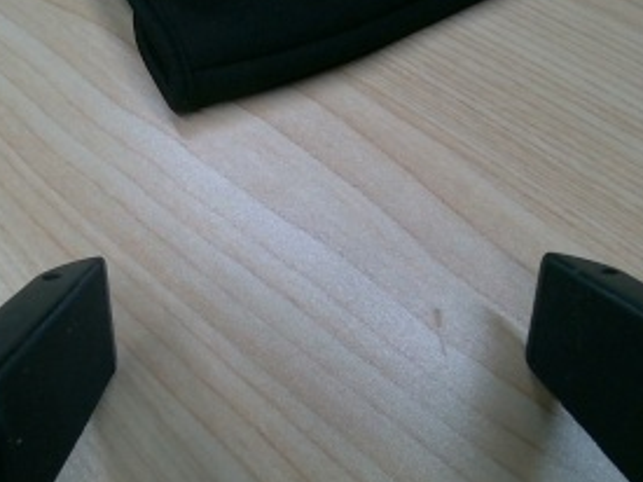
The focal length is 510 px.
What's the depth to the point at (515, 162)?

13.0cm

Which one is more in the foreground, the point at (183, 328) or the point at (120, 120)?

The point at (183, 328)

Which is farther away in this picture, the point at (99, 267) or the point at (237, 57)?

The point at (237, 57)

